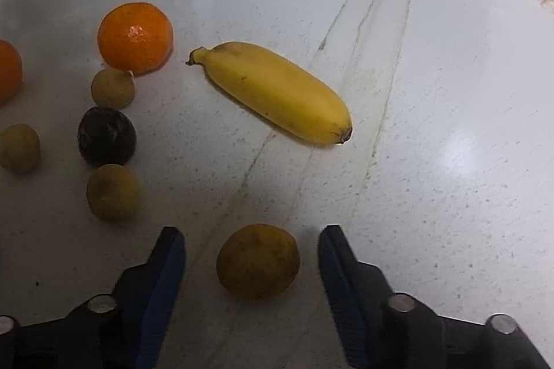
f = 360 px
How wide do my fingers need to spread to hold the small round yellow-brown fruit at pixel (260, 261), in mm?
27 mm

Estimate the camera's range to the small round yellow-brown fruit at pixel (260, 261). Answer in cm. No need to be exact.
11 cm

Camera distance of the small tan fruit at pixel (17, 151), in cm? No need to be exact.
15 cm

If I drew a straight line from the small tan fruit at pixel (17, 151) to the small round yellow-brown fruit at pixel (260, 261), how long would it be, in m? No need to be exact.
0.13 m

